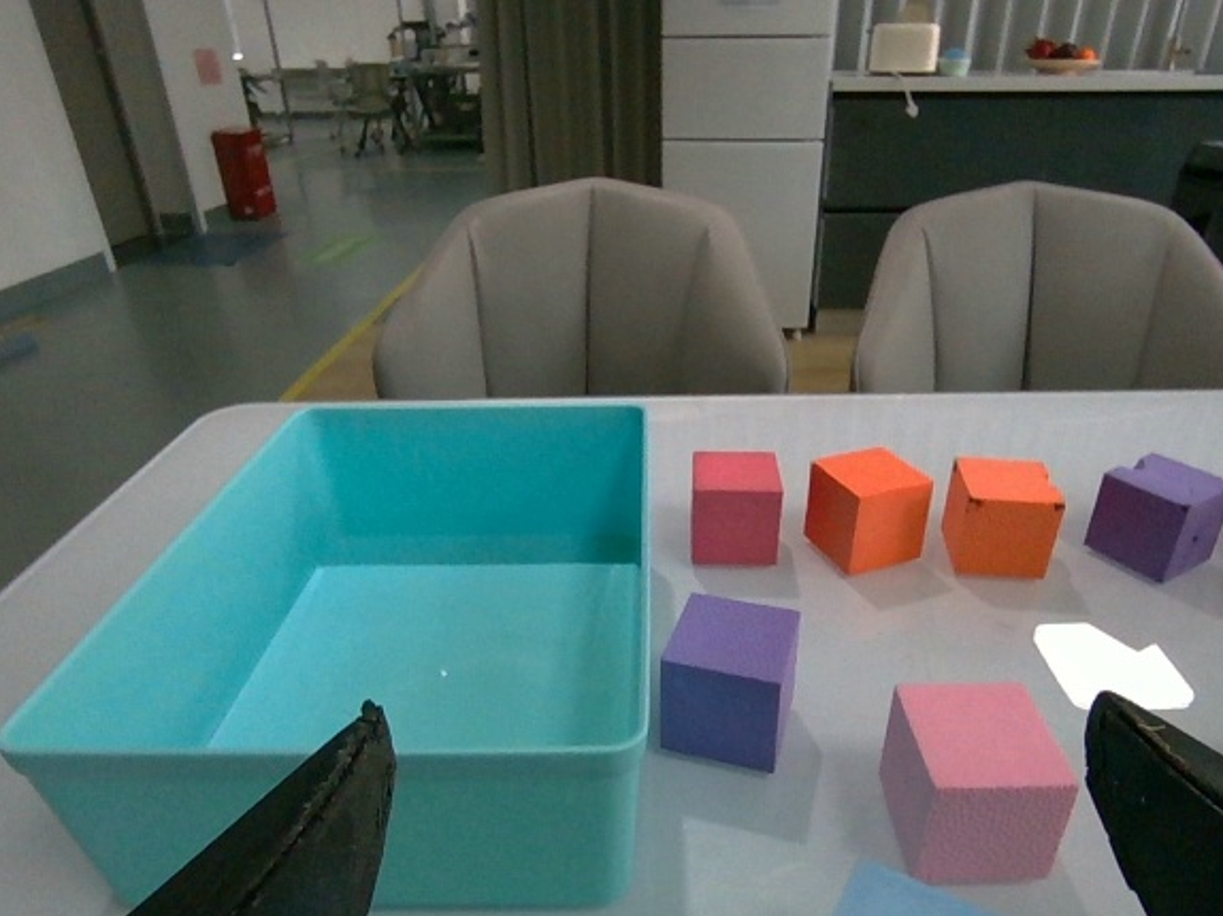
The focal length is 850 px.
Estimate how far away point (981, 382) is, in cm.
102.3
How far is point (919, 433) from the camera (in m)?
0.779
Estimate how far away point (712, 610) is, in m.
0.434
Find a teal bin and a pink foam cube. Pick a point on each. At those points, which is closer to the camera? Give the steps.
Teal bin: pixel (437, 565), depth ≈ 58.6 cm
Pink foam cube: pixel (976, 778), depth ≈ 33.7 cm
Comparison: 33.7 < 58.6
Closer to the camera: pink foam cube
